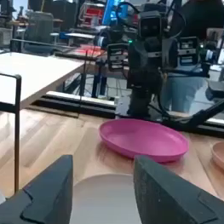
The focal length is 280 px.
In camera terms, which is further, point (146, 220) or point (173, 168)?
point (173, 168)

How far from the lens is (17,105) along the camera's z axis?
1.018 feet

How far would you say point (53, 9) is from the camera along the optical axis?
14.638ft

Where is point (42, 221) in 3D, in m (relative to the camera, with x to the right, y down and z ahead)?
(-0.015, 0.023, 0.057)

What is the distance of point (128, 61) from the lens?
615 millimetres

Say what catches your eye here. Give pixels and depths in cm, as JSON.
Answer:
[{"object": "table", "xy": [182, 181], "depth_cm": 8.3}]

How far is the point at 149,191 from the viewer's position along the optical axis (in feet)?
0.29

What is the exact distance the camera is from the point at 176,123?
2.513 feet

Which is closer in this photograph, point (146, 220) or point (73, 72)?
point (146, 220)

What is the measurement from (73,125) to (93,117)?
0.09 meters

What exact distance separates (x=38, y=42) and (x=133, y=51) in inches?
166.06

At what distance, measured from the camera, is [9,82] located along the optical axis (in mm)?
408

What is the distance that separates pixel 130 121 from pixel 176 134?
11.3cm

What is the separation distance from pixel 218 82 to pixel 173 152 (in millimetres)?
3451

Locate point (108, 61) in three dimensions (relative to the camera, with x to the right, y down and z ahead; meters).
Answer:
(-0.009, -0.108, 0.601)

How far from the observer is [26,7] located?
4.51 meters

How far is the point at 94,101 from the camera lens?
2.838ft

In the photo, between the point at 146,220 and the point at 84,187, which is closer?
the point at 146,220
